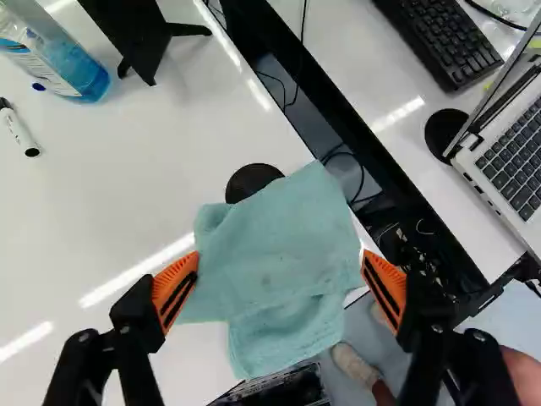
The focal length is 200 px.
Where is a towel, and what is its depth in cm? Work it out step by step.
Pixel: (279, 263)
Edge pixels: (242, 199), (292, 365)
Size in pixels = √((292 - 242)² + (365 - 199)²) = 173 px
True size ≈ 19.7 cm
Distance = focal length · true size / size in pixels = 200 · 19.7 / 173 = 22.8 cm
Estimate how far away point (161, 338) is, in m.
0.122
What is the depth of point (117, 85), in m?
0.300
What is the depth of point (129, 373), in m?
0.085
